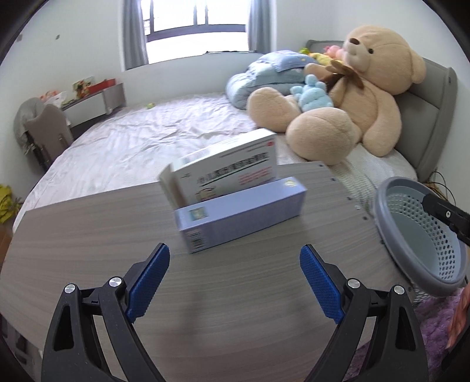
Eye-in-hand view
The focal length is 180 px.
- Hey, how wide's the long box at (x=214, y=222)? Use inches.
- Just about 2.0 inches.
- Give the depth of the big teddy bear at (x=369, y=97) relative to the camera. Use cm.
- I'd estimate 56.8 centimeters.
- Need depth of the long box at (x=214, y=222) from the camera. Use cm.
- I'd estimate 17.6 centimeters.
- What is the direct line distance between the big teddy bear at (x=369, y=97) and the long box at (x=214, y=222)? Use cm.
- ~90.2 centimeters
